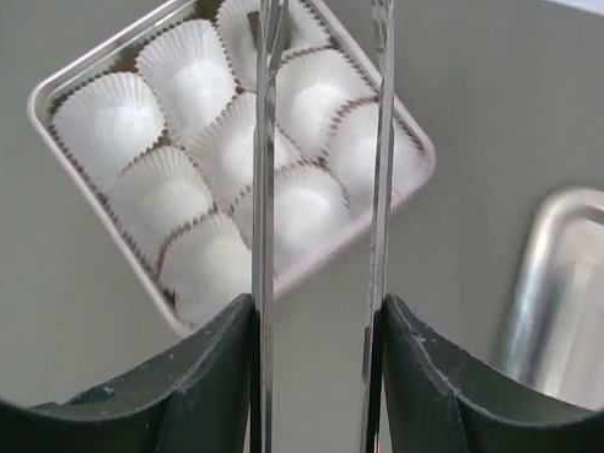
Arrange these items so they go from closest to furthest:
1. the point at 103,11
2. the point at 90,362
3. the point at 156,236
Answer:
the point at 156,236 → the point at 90,362 → the point at 103,11

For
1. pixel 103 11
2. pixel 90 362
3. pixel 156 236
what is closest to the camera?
pixel 156 236

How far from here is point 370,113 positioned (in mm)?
302

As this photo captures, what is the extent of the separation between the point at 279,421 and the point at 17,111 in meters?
0.28

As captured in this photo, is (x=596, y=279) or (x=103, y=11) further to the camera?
(x=103, y=11)

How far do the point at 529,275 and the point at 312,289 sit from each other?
14.6 centimetres

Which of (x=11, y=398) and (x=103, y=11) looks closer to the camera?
(x=11, y=398)

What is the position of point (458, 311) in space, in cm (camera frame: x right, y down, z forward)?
(10.5, 5.7, 31.5)

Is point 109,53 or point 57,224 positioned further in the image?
point 57,224

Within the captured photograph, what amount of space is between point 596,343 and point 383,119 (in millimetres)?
207

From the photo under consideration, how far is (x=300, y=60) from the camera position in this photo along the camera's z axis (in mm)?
309

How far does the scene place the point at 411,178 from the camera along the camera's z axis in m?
0.28

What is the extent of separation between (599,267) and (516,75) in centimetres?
14.7

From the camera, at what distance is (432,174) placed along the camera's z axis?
330 mm

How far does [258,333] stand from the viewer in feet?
0.45

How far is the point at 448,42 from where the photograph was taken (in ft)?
1.13

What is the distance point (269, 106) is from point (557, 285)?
0.23 meters

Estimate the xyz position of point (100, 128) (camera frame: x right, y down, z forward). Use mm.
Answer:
(-126, -62, 310)

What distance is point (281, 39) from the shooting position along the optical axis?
1.005 ft

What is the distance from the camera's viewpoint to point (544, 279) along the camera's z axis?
0.31 m

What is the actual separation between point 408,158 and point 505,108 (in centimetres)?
10.3

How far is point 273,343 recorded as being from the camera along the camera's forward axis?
1.034 feet

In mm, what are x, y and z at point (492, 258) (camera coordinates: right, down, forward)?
(130, 22, 320)
